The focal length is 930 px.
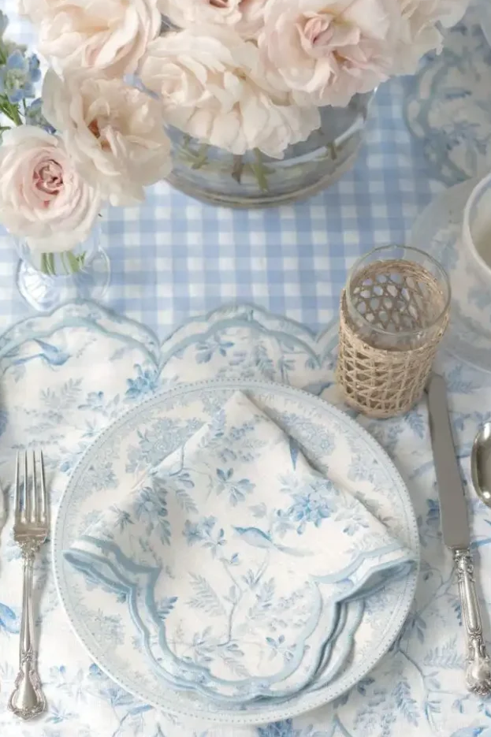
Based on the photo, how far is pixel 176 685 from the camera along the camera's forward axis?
69 centimetres

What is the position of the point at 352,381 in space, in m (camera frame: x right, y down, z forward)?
(0.09, 0.01, 0.79)

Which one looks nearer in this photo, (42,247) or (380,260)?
(42,247)

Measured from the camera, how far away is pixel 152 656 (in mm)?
696

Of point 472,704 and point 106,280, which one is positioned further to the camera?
point 106,280

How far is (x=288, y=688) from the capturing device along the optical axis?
68 cm

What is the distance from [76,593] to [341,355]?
29 centimetres

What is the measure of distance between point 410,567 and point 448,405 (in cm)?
17

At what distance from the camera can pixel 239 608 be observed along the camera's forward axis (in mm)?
718

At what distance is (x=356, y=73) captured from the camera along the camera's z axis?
23.0 inches

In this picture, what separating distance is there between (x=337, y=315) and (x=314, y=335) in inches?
1.2

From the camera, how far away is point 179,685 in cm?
68

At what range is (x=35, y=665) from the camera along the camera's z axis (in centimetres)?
72

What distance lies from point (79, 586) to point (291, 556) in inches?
6.6

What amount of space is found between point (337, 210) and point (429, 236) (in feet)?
0.31

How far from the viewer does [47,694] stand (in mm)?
718

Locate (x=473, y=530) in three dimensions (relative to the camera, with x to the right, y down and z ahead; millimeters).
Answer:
(192, 137, 780)

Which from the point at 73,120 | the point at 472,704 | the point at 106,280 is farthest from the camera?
the point at 106,280

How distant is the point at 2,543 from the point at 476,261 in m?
0.45

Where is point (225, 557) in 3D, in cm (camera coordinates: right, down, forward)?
(-2, 15, 74)

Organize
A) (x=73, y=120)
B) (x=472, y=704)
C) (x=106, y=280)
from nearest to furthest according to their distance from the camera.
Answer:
(x=73, y=120) → (x=472, y=704) → (x=106, y=280)

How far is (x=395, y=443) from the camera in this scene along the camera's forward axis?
2.65 ft

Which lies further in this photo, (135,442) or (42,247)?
(135,442)
